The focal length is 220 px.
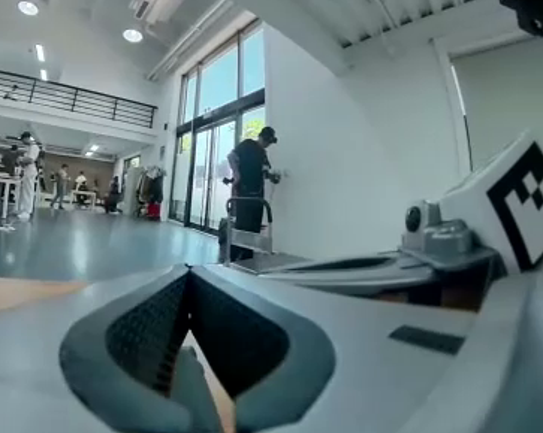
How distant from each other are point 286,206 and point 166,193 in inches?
144.31

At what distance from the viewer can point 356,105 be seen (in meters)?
2.48

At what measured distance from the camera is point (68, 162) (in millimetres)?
4665

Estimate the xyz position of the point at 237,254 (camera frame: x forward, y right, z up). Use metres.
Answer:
(2.638, -0.375, -0.440)

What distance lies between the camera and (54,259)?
69.99 inches

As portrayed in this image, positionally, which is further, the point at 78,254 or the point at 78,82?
the point at 78,82

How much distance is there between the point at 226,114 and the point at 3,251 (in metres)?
4.33

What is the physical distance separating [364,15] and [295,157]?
1859mm

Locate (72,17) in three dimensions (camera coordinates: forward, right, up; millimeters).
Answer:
(2696, -4793, 5071)

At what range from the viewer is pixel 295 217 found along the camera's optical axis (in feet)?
10.28

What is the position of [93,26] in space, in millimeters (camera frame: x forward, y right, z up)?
(3242, -4426, 5025)

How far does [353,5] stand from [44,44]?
23.025 ft

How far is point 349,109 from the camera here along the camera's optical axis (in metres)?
2.55

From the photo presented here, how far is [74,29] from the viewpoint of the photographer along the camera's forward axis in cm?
292.2

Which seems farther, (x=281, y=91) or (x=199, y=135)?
(x=199, y=135)

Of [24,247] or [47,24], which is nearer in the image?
[24,247]

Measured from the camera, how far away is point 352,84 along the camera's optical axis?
2459 mm

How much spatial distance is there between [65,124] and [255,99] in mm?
4886

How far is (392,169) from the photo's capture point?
235.3 centimetres

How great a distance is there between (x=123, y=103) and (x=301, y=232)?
5.56 meters

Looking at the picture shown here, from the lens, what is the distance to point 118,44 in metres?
3.99
